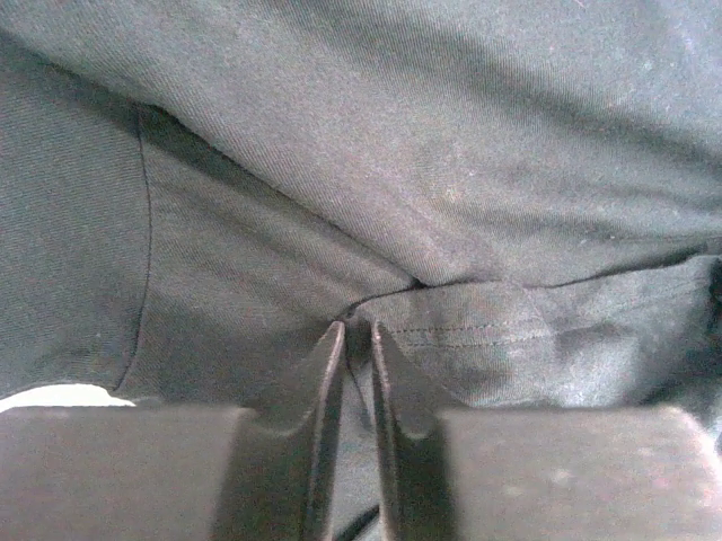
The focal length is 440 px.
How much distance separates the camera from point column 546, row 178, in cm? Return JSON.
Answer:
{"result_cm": 15.1}
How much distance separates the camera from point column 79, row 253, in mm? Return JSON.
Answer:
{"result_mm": 117}
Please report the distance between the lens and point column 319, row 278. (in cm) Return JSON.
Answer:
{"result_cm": 14.1}
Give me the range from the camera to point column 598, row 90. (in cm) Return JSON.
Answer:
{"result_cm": 13.7}
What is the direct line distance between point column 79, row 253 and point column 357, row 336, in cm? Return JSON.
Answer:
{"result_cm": 8.3}
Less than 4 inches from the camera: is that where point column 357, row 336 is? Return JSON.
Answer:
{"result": false}
